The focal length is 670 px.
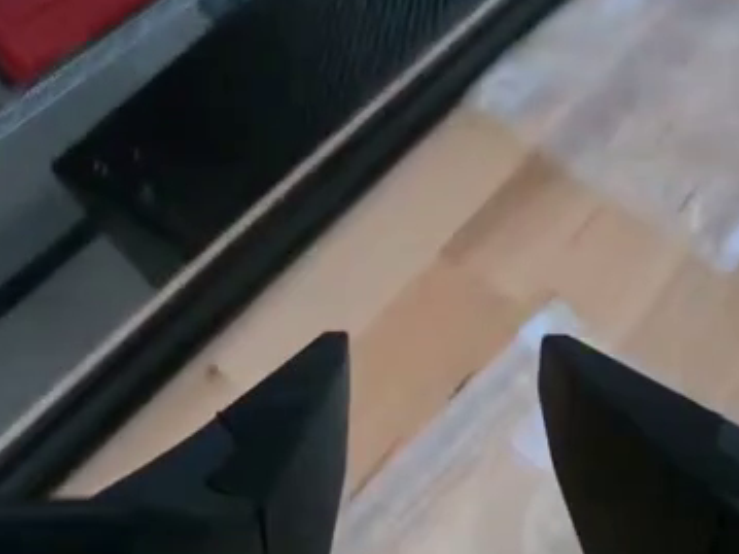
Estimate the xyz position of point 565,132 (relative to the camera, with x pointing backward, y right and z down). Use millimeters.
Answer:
(-332, 99, -73)

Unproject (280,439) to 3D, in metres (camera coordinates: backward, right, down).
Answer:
(-0.070, -0.009, 0.017)

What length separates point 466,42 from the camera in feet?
1.187

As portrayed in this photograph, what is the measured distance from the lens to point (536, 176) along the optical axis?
32.0 cm

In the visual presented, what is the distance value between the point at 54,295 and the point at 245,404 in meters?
1.367

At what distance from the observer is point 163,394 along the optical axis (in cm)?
29.4

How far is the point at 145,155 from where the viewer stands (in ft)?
1.995

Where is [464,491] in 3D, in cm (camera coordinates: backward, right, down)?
(-24.6, 3.5, 7.8)

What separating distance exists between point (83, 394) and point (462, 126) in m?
0.221

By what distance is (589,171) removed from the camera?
12.42 inches

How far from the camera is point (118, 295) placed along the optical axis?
1283mm

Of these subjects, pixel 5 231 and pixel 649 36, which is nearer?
pixel 649 36

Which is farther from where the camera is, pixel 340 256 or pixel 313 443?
pixel 340 256

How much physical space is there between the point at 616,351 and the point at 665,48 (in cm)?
18.7

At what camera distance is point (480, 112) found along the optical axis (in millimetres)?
350

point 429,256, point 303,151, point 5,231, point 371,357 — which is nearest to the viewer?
point 371,357

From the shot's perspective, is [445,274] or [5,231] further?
[5,231]

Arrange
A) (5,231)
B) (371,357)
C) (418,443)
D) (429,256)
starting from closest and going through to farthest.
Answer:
(418,443)
(371,357)
(429,256)
(5,231)

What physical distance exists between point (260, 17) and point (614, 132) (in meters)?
0.480

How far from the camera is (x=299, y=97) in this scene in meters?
0.610

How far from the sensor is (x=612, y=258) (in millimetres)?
287

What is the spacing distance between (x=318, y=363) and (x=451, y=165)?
10.06 inches

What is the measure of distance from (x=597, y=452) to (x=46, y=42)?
114.2 cm
